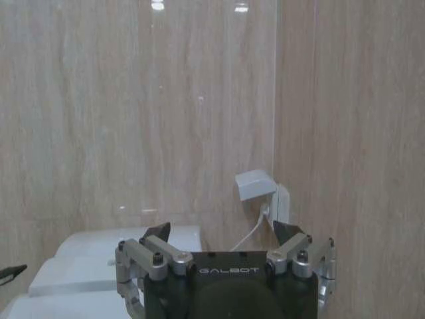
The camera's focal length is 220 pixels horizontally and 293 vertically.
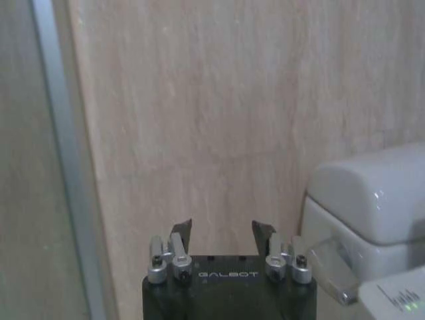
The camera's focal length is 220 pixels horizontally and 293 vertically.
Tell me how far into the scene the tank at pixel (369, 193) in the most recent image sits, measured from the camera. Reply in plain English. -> Along the camera's viewing axis, the tank at pixel (369, 193) in the most recent image is 27.9 cm out.
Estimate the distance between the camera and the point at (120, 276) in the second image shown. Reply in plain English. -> The point at (120, 276) in the second image shown appears at a camera distance of 40.1 cm.
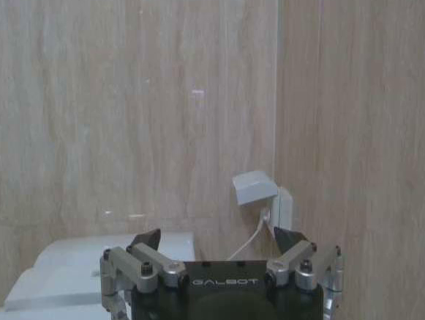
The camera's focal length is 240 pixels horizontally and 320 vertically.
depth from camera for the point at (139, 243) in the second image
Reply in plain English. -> From the lens, the point at (139, 243) in the second image is about 39.7 cm away.
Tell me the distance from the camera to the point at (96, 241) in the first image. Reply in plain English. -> The range from the camera to the point at (96, 241) in the first image is 63.5 cm.
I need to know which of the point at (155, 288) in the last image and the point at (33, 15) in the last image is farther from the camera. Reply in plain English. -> Of the point at (155, 288) in the last image and the point at (33, 15) in the last image, the more remote from the camera is the point at (33, 15) in the last image.
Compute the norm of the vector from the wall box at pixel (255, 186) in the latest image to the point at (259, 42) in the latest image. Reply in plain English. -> The wall box at pixel (255, 186) in the latest image and the point at (259, 42) in the latest image sit about 35.4 cm from each other.
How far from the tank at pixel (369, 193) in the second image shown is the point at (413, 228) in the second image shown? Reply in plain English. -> In the real scene, the point at (413, 228) in the second image shown and the tank at pixel (369, 193) in the second image shown are separated by 6.1 cm, point to point.
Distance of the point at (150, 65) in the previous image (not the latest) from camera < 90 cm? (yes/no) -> Yes.
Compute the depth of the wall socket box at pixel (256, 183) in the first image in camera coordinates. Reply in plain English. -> As far as I can tell, the wall socket box at pixel (256, 183) in the first image is 65.1 cm from the camera.
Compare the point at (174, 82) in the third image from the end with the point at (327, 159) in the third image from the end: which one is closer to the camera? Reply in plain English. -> Looking at the point at (174, 82) in the third image from the end and the point at (327, 159) in the third image from the end, what sits nearer the lens is the point at (327, 159) in the third image from the end.
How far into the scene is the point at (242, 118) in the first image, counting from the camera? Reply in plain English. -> Looking through the camera, the point at (242, 118) in the first image is about 76.6 cm away.
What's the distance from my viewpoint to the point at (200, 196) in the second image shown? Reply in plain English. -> The distance between the camera and the point at (200, 196) in the second image shown comes out to 40.1 cm.
